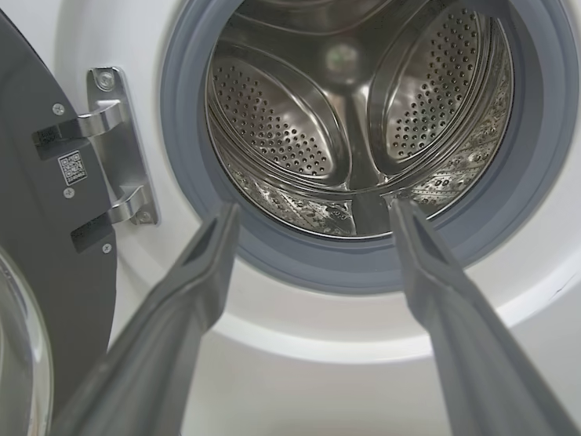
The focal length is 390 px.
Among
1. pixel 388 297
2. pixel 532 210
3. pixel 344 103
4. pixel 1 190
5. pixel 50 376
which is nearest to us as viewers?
pixel 50 376

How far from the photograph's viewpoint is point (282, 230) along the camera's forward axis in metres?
0.453

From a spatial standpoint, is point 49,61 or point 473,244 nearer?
point 49,61

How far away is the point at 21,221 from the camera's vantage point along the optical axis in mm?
260

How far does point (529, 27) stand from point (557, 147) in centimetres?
10.7

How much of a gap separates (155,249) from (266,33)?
415 millimetres

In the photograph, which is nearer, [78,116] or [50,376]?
[50,376]

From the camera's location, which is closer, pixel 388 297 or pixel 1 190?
pixel 1 190

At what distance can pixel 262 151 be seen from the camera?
755 millimetres

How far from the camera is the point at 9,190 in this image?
249mm

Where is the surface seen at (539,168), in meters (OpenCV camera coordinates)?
(0.218, -0.043, 0.318)

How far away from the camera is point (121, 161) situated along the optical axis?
34.3 centimetres

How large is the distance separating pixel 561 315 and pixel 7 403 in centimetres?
46.3

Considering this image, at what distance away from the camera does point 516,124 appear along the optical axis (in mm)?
341

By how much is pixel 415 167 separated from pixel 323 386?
1.482 feet

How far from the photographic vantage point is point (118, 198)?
358 millimetres

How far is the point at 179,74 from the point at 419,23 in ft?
1.583

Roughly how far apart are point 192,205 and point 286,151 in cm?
41.1

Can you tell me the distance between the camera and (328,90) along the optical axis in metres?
0.674

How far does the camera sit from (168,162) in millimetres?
347

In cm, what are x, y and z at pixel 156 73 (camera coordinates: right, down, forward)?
(-10.6, -11.4, 30.6)

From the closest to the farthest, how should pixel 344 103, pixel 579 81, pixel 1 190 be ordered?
pixel 1 190 → pixel 579 81 → pixel 344 103

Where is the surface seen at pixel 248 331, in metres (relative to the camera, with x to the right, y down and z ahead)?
(-0.045, 0.123, 0.437)
